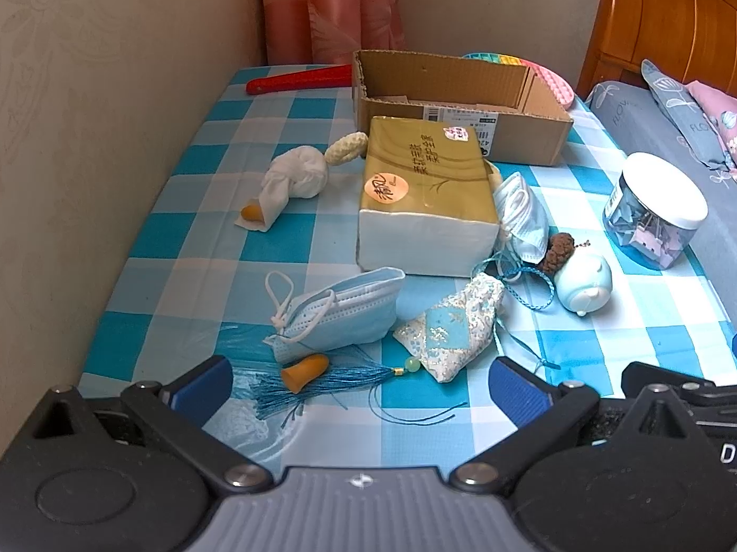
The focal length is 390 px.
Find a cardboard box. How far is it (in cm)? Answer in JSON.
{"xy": [428, 218], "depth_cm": 25.0}
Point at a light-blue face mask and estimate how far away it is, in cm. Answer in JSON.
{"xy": [355, 311], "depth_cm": 22.7}
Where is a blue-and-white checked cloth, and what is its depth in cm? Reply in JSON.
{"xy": [187, 298], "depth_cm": 27.5}
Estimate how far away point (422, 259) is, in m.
0.278
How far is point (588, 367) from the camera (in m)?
0.241
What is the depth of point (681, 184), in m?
0.282
